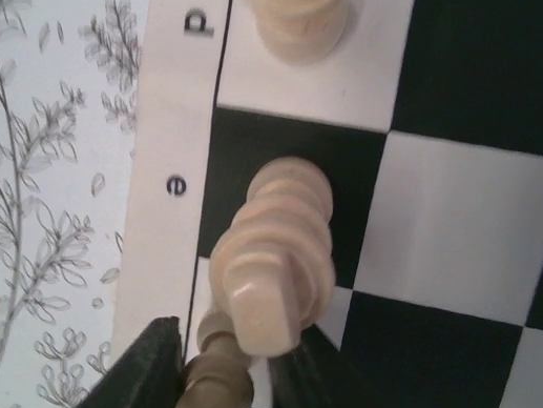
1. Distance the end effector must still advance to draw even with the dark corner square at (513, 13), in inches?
0.9 in
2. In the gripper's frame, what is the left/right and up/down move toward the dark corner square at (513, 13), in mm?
right: 53 mm / up: 64 mm
